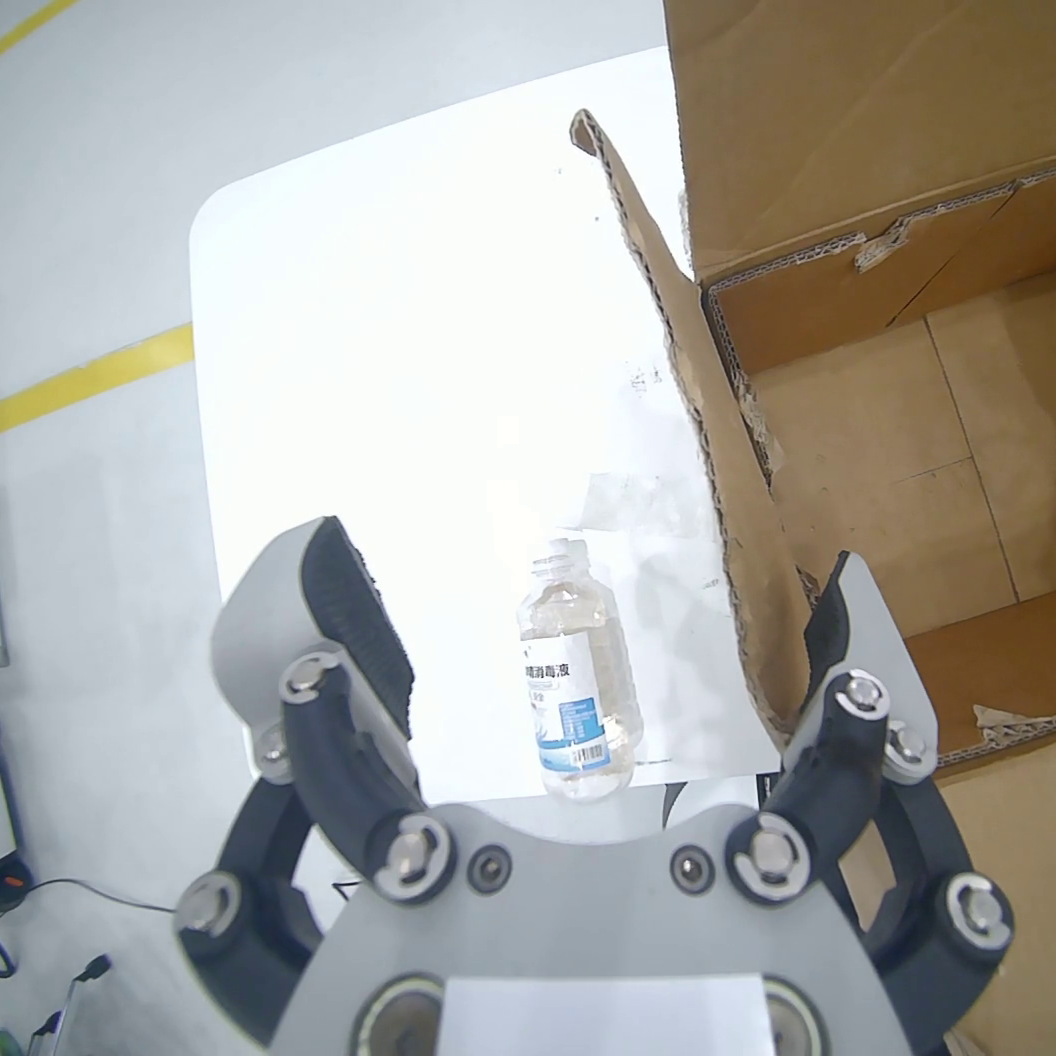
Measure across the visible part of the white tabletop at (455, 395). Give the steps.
True span ≈ 58.5 cm
Endpoints: (413, 119), (516, 795)
Span in the image = √((516 − 413)² + (795 − 119)²) = 684 px
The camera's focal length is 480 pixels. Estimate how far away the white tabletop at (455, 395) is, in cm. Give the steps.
Distance from the camera = focal length × true span ÷ span in the image = 480 × 58.5 ÷ 684 = 41.1 cm
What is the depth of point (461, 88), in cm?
103.7
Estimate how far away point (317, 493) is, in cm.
40.7
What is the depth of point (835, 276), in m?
0.24
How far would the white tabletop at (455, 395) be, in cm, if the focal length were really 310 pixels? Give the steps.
Distance from the camera = focal length × true span ÷ span in the image = 310 × 58.5 ÷ 684 = 26.5 cm
